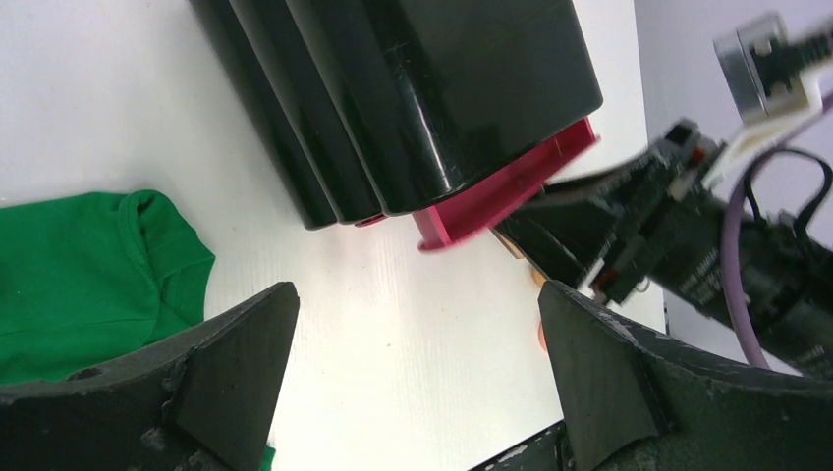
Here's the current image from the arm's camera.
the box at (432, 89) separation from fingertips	4.1 in
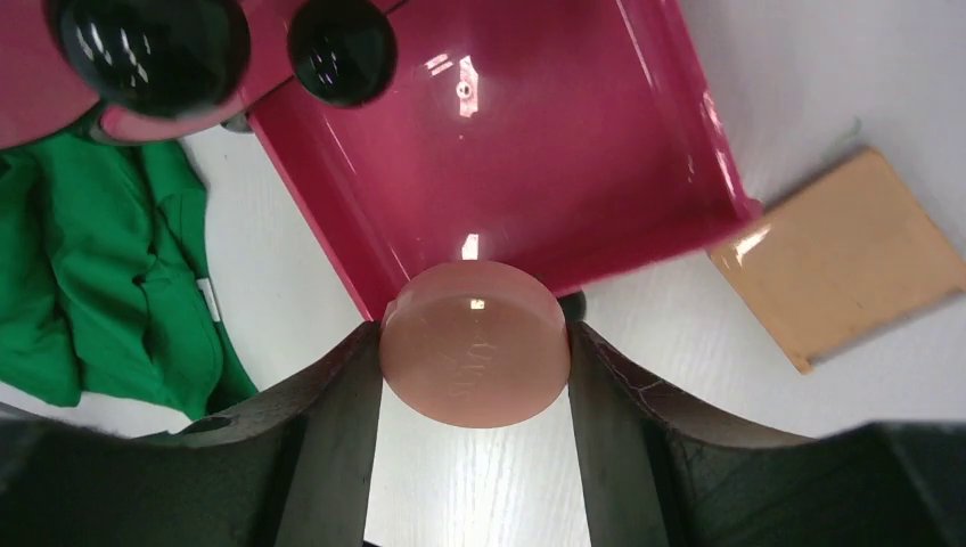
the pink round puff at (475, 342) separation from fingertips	0.6 in
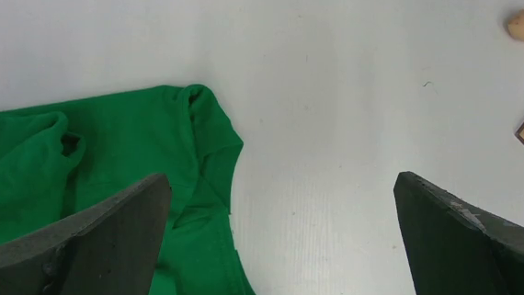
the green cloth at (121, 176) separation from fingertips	8.0 in
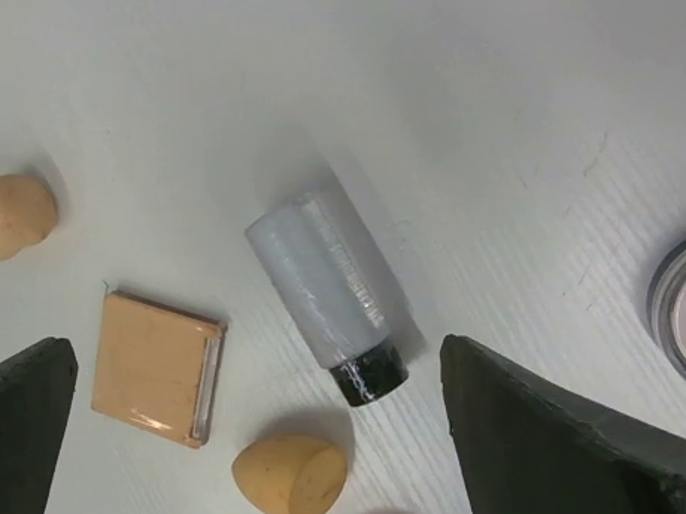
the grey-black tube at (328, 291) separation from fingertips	4.9 in
